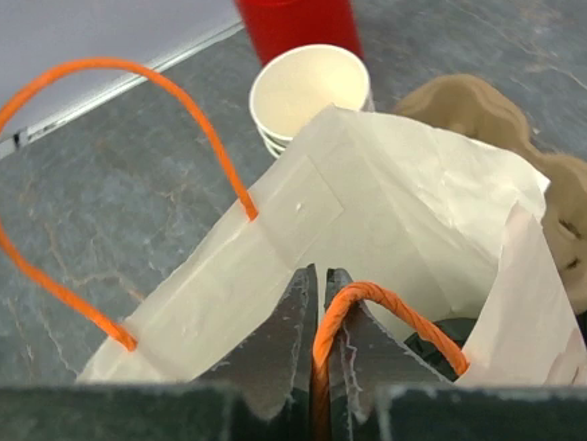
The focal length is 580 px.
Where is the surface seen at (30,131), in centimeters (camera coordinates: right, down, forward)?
(-30.4, -10.4, 69.0)

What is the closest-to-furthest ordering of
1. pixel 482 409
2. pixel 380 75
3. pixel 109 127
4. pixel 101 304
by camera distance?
pixel 482 409, pixel 101 304, pixel 380 75, pixel 109 127

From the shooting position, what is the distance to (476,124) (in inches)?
18.70

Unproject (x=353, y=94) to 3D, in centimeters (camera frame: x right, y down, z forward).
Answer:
(4.4, -8.9, 41.0)

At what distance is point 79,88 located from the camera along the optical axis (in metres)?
0.694

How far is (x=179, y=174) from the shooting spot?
1.969 feet

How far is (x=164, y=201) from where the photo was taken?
0.589 meters

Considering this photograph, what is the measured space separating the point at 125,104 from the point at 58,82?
10.4 centimetres

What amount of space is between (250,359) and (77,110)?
2.160 ft

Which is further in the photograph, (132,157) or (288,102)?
(132,157)

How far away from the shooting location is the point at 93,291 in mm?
561

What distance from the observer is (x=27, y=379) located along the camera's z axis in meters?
0.537

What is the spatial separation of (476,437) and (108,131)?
2.188ft

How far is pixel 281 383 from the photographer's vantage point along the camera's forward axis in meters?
0.077

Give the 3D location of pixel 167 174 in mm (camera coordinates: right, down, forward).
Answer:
(-128, -48, 604)

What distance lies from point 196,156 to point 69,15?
0.773 feet

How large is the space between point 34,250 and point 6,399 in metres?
0.618

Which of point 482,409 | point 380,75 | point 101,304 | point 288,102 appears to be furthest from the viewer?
point 380,75

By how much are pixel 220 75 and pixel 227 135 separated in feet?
0.276

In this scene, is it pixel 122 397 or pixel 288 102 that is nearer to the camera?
pixel 122 397

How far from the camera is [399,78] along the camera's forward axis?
583 millimetres

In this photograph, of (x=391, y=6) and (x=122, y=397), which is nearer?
(x=122, y=397)

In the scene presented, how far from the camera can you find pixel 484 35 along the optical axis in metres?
0.583
